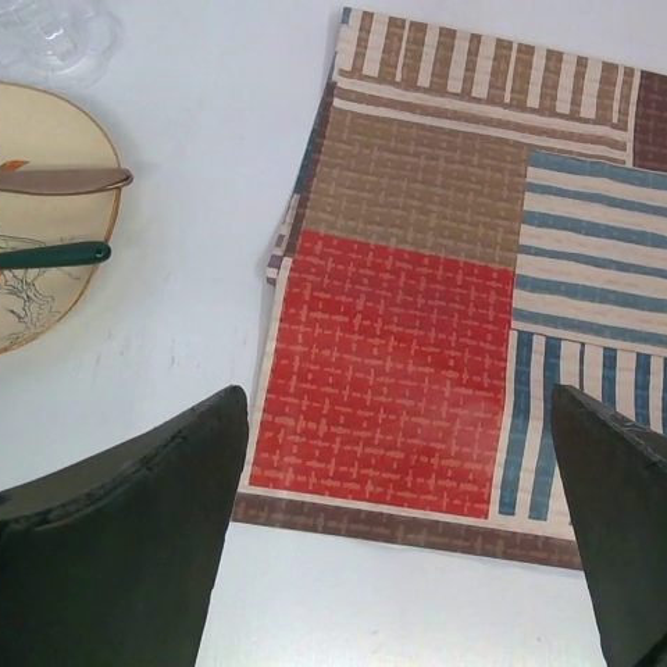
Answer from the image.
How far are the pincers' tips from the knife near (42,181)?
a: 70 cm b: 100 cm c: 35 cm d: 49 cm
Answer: c: 35 cm
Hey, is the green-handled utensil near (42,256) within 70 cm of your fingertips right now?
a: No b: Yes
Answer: b: Yes
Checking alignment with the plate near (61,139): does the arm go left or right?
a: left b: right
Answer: a: left
